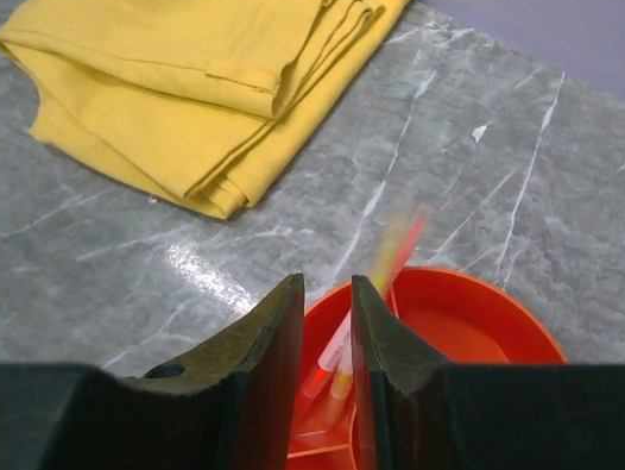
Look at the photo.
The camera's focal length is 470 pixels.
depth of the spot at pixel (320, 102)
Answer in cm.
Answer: approx. 36.0 centimeters
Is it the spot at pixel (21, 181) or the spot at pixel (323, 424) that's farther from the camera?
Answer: the spot at pixel (21, 181)
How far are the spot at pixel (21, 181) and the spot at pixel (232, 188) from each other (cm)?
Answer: approx. 16.8 centimeters
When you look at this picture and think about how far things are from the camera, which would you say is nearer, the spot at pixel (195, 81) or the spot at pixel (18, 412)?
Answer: the spot at pixel (18, 412)
